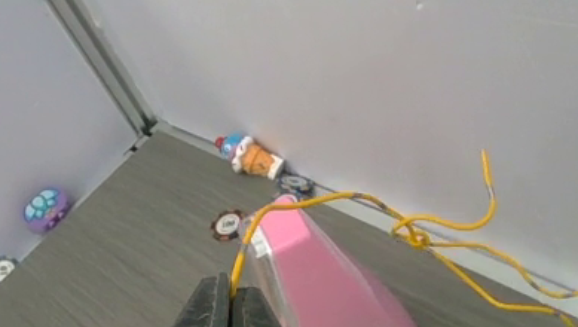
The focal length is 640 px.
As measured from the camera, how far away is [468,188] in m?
0.51

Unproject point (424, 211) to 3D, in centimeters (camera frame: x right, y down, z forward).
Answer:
(11.9, 4.4, 58.2)

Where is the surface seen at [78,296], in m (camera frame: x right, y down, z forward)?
(-0.227, 0.143, 0.666)

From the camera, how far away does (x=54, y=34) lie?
766mm

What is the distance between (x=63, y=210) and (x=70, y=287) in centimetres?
14.4

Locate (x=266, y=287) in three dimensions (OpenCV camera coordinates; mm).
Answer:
(-14, 77, 392)

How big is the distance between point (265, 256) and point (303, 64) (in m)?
0.23

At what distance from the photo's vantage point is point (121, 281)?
660mm

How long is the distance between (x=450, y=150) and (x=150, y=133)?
0.48m

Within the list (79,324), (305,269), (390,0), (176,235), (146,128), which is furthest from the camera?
(146,128)

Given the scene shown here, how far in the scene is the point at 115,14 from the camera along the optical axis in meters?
0.72

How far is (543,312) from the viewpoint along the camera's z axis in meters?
0.49

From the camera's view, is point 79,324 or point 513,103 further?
point 79,324

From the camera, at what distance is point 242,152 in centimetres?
69.0

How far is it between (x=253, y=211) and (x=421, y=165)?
0.667 feet

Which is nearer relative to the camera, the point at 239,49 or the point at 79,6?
the point at 239,49

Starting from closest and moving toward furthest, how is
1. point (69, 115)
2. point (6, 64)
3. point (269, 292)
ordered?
point (269, 292) → point (6, 64) → point (69, 115)

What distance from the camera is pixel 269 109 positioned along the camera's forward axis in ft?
2.10

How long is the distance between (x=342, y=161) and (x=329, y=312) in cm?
24.6

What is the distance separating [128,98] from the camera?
84.7cm

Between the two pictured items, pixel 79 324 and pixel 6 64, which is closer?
pixel 79 324

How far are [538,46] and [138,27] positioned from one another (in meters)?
0.46

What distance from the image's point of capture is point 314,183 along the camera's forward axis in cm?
67.9
